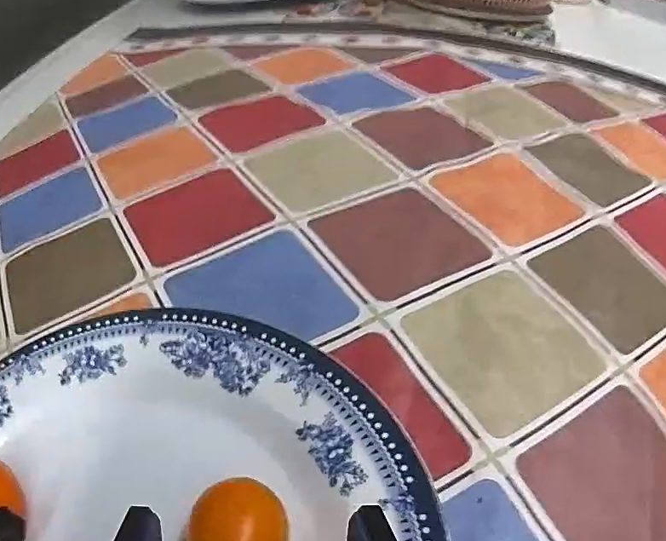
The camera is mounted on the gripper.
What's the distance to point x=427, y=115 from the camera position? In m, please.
0.35 m
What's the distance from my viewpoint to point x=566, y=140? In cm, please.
33 cm
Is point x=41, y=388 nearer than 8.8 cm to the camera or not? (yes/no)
no
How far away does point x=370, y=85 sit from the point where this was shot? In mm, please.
383 mm
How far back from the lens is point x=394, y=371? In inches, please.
8 in
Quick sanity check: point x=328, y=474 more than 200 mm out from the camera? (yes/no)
no
